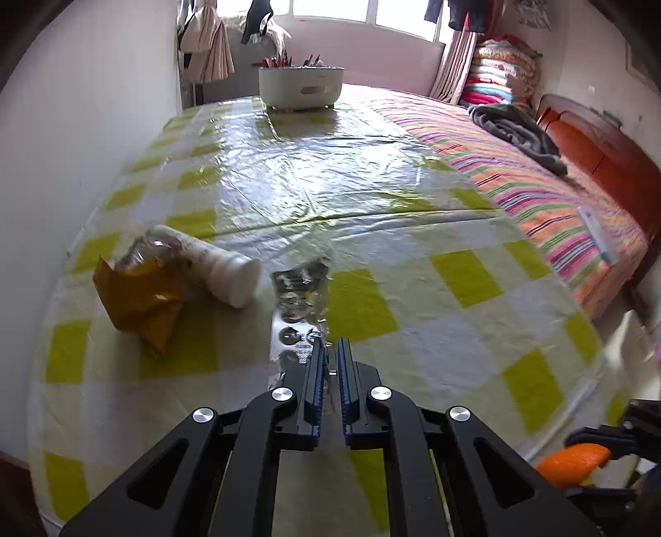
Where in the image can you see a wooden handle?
Not in this picture
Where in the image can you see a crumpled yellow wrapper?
(140, 298)
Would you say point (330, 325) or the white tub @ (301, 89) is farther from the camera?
The white tub @ (301, 89)
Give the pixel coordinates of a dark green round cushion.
Not found
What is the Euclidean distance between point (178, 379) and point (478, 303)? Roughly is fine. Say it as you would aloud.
Twenty-one centimetres
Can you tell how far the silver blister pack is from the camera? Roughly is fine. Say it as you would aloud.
Fifteen centimetres
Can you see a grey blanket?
Yep
